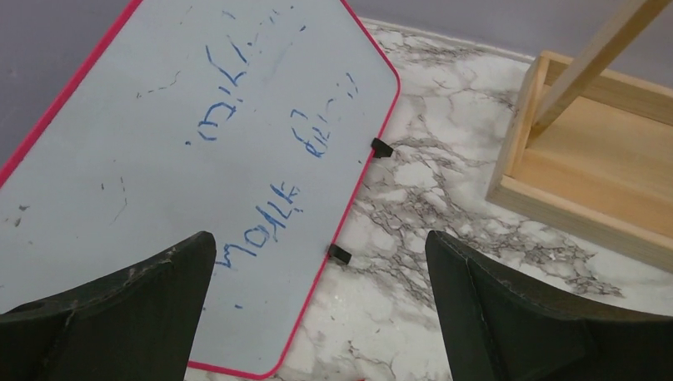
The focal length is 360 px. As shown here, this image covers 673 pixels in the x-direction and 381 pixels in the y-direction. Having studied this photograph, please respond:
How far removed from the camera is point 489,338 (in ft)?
0.295

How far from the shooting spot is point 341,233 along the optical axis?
0.469 m

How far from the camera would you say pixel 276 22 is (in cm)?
35.9

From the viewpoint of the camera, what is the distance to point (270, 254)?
376 mm

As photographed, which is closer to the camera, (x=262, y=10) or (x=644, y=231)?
(x=262, y=10)

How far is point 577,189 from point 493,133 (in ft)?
0.438

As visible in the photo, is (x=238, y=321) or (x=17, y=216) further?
(x=238, y=321)

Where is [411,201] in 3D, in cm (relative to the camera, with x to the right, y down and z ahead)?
(10.0, 1.5, 48.3)

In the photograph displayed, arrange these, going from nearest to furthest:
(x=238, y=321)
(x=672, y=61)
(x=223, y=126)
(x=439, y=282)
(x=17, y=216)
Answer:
(x=439, y=282), (x=17, y=216), (x=223, y=126), (x=238, y=321), (x=672, y=61)

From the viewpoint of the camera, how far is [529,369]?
72mm

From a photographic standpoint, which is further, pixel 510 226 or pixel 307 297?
pixel 510 226

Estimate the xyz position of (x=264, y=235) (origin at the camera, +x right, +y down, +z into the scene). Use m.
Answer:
(-0.074, 0.046, 0.370)

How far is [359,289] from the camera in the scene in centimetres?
44.1

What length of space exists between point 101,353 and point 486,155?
0.512m

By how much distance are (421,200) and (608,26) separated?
10.46 inches

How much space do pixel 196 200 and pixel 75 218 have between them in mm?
89

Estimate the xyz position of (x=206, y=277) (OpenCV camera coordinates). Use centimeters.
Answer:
(-5.0, 3.4, 13.8)

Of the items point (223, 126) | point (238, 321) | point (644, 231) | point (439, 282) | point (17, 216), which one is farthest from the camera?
point (644, 231)

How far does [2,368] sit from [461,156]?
51.2 centimetres

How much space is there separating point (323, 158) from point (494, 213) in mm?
241

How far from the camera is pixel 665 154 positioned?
497mm

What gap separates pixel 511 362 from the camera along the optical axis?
7.9cm

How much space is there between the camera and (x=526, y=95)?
0.488 m
